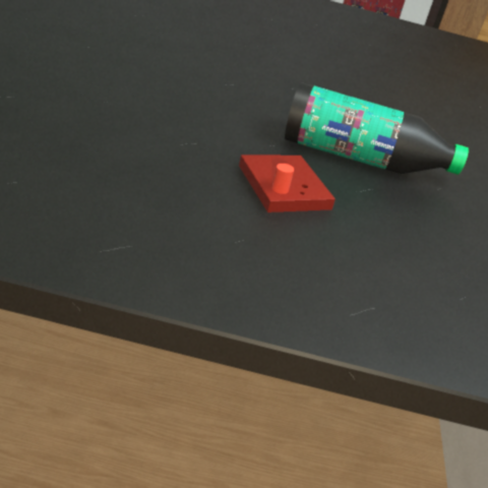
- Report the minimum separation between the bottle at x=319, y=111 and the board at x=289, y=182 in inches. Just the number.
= 1.2
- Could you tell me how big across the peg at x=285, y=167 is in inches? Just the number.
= 0.6
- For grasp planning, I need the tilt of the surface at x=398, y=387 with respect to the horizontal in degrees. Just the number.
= 90
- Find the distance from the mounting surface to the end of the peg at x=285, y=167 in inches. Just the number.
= 0.9
